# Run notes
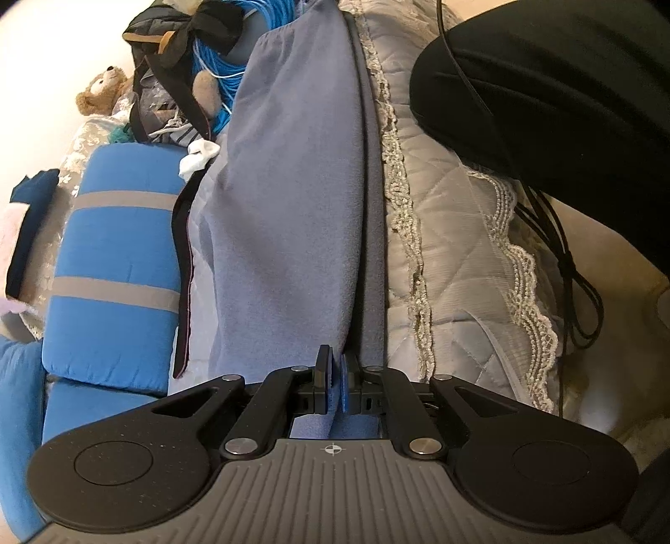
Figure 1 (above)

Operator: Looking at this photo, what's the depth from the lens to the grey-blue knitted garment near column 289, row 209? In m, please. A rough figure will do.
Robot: About 0.23 metres from the camera.
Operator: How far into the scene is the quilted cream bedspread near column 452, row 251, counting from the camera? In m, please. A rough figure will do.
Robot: Its depth is about 0.16 metres.
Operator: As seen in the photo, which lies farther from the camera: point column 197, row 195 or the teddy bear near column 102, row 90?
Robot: The teddy bear near column 102, row 90.
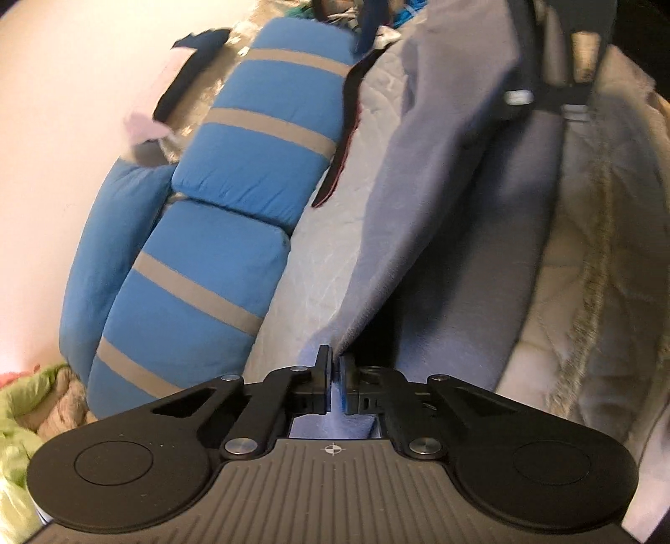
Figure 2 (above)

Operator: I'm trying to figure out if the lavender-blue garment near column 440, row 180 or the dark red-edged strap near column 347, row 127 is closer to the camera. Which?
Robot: The lavender-blue garment is nearer the lens.
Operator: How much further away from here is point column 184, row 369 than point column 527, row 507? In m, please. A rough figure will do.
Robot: Estimated 0.51 metres.
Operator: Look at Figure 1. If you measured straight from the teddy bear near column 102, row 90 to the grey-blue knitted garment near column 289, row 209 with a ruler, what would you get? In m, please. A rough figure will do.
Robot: Around 1.11 metres.
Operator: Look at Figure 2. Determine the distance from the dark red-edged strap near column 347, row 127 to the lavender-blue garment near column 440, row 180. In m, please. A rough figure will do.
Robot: Roughly 0.49 metres in a straight line.
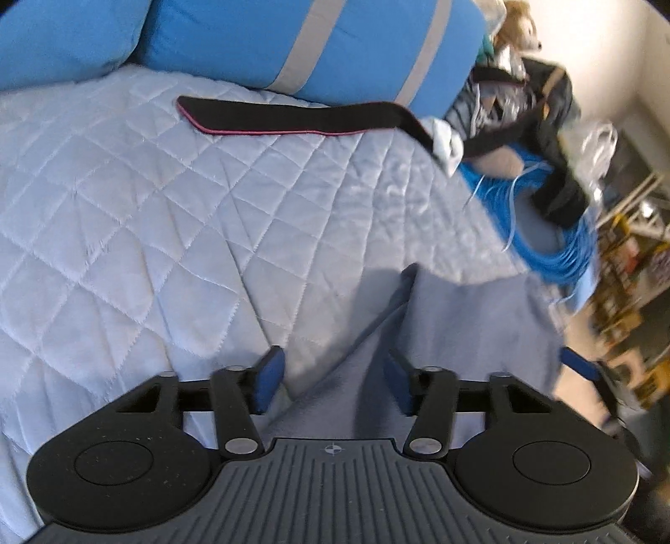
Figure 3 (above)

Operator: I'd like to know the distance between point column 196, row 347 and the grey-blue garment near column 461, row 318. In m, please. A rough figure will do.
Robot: Roughly 0.21 metres in a straight line.
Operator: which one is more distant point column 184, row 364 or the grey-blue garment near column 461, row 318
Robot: The grey-blue garment near column 461, row 318, it's more distant.
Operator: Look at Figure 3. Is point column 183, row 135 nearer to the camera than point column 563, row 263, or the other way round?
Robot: The closer one is point column 183, row 135.
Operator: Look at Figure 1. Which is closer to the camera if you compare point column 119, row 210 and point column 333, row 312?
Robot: It's point column 333, row 312.
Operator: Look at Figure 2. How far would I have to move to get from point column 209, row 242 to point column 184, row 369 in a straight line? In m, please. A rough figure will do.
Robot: Looks like 0.26 metres.
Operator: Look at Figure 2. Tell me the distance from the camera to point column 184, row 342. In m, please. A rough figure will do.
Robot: That's 0.55 metres.
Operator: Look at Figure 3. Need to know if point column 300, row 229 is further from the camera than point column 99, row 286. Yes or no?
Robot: yes
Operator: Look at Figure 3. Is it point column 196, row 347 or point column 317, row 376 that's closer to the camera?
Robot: Going with point column 196, row 347.
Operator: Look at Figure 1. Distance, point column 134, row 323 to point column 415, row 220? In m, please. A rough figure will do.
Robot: About 0.58 metres apart.
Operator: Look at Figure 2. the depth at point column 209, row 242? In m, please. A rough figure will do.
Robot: Roughly 0.60 metres from the viewpoint.
